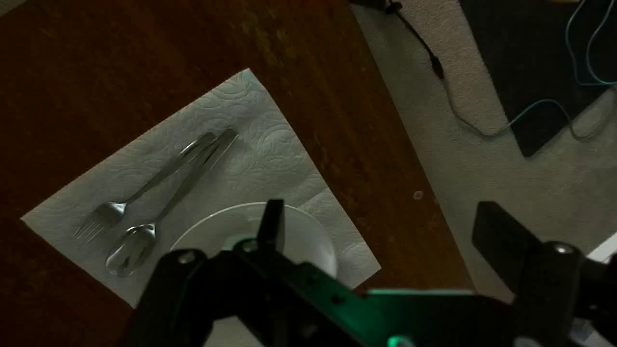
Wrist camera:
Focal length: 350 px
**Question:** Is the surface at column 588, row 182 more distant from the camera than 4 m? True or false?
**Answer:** False

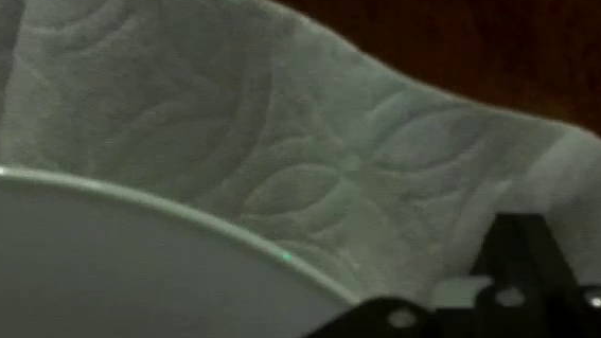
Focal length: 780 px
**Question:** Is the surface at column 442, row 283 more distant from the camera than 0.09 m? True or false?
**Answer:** True

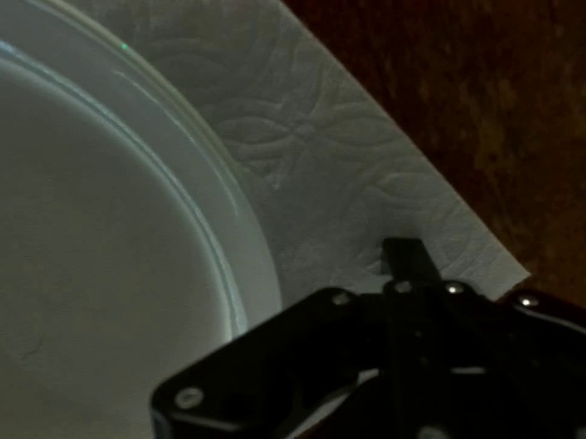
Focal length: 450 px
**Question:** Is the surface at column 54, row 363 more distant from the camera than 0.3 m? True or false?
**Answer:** False

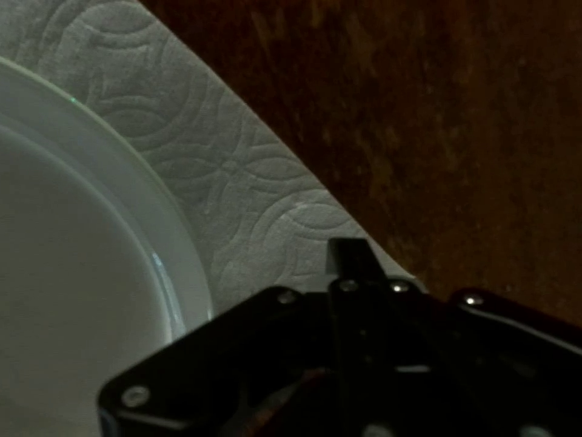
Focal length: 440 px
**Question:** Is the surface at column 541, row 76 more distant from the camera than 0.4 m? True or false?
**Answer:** False

